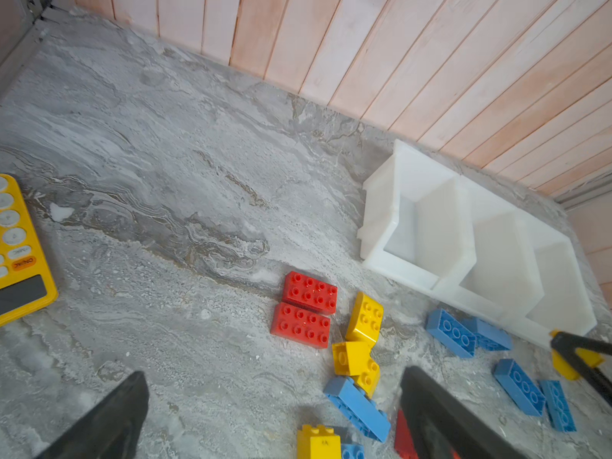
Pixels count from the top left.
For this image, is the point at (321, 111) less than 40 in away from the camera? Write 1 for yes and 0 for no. 1
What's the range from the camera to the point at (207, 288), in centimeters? 27.5 cm
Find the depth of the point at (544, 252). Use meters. 0.515 m
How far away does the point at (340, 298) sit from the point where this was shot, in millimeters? 346 mm
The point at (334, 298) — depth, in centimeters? 32.1 cm
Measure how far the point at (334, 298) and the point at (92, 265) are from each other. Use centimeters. 26.7 cm
